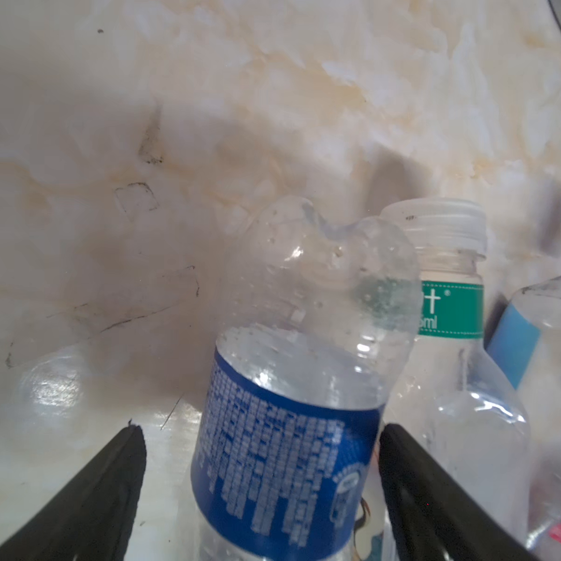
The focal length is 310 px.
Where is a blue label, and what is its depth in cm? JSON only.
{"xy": [280, 464], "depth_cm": 8.1}
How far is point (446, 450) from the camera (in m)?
0.11
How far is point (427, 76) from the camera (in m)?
0.15
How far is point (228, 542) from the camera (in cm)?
8.7
